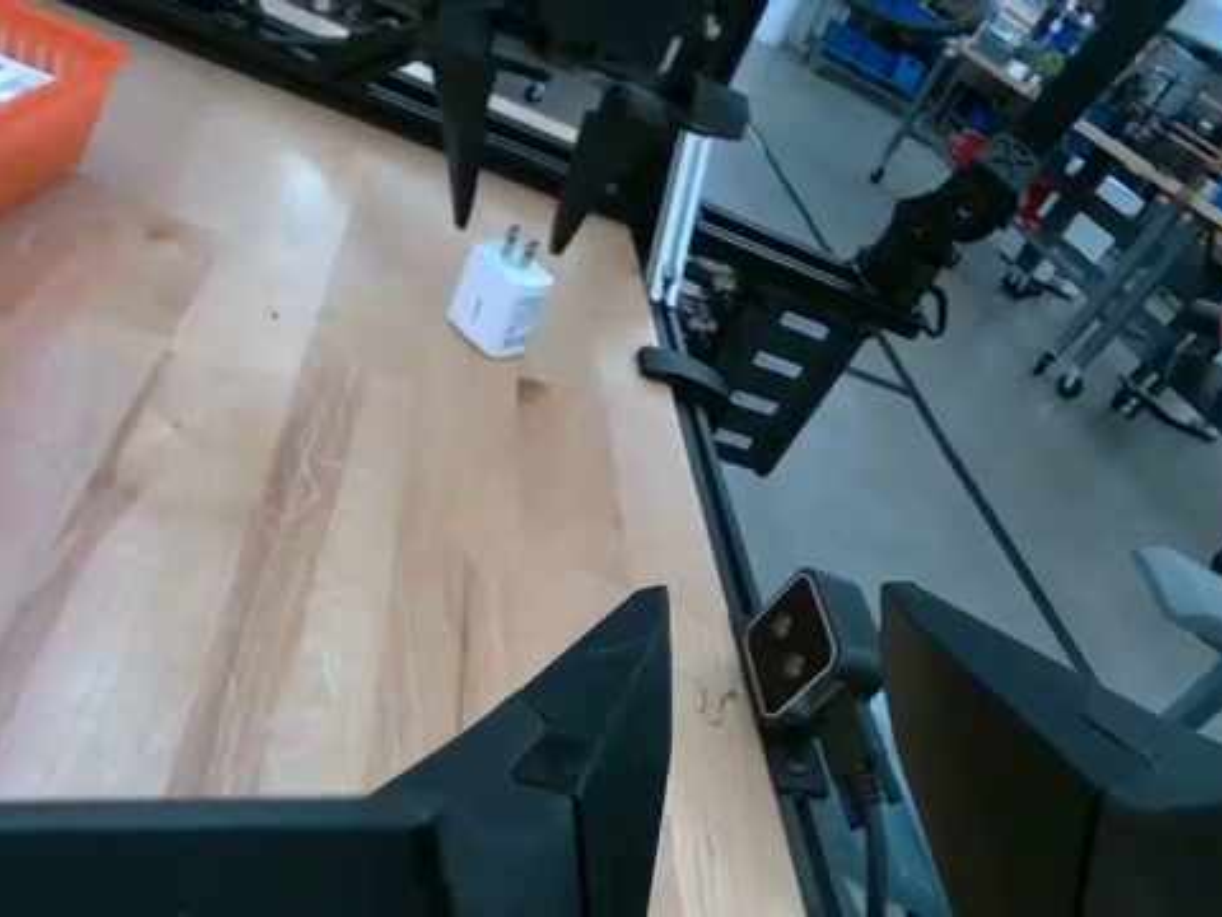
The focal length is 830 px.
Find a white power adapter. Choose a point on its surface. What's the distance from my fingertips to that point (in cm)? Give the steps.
Where the fingertips would meet: pixel (770, 612), depth ≈ 11.0 cm
White power adapter: pixel (497, 296), depth ≈ 40.0 cm
Ahead = object depth − fingertip depth = 40.0 − 11.0 = 29.0 cm
Right of the fingertips ≈ -10.5 cm
Down from the fingertips ≈ -10.2 cm
Straight-line distance = √(ahead² + right² + down²) = √(29.0² + (-10.5)² + (-10.2)²) = 32.5 cm
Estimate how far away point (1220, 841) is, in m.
0.046
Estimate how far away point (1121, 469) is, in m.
3.656
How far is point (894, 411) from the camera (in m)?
3.012
